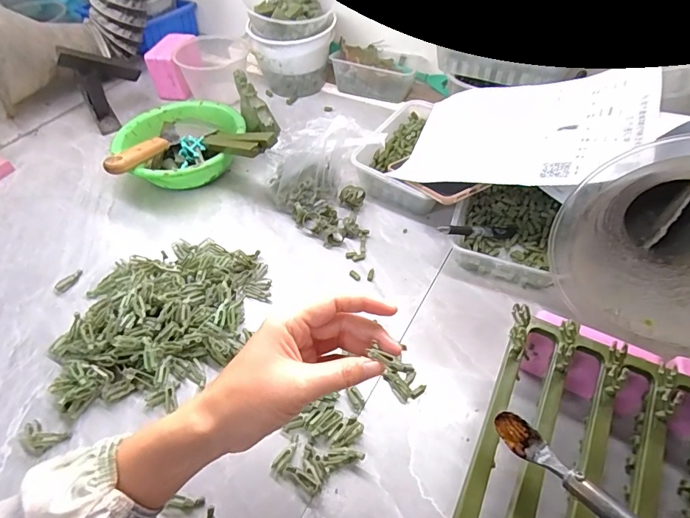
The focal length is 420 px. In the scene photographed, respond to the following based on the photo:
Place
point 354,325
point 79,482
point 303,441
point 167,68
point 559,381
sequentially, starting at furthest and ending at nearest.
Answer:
point 167,68, point 303,441, point 559,381, point 354,325, point 79,482

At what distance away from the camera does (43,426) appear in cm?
42.0

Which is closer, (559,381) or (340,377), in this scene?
(340,377)

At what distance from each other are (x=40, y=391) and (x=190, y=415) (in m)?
0.295

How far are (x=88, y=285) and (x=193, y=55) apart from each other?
51.8 cm

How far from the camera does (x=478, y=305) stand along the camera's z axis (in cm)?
50.8

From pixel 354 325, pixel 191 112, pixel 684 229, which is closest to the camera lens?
pixel 354 325

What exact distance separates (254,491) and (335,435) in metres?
0.088

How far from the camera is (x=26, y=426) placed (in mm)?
411

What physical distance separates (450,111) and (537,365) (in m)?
0.415

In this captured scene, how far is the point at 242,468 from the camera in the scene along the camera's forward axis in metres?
0.394

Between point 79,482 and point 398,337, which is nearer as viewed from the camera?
point 79,482

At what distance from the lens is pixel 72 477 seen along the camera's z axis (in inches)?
9.61

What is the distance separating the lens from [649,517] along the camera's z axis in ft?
1.017

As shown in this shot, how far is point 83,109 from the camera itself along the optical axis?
2.763 ft

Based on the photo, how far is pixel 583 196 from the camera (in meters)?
0.426

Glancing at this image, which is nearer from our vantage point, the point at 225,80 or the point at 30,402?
the point at 30,402

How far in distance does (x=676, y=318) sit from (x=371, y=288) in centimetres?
32.5

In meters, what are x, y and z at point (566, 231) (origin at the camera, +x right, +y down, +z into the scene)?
(0.232, -0.029, 0.449)

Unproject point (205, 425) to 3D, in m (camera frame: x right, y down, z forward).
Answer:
(-0.089, 0.106, 0.265)

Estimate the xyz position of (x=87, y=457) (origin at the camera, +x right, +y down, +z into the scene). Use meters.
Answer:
(-0.159, 0.122, 0.254)

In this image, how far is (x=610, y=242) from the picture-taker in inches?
19.55

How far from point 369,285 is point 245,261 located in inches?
6.43
